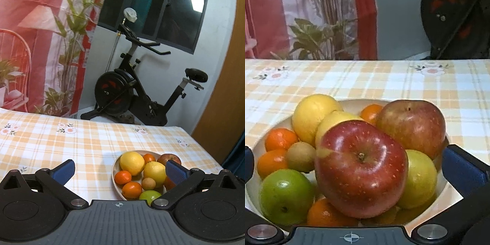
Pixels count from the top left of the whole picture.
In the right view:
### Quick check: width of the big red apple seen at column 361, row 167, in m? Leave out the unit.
0.064

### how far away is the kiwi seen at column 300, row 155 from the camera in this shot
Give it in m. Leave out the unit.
0.230

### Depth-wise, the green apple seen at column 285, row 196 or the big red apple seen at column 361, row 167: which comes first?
big red apple

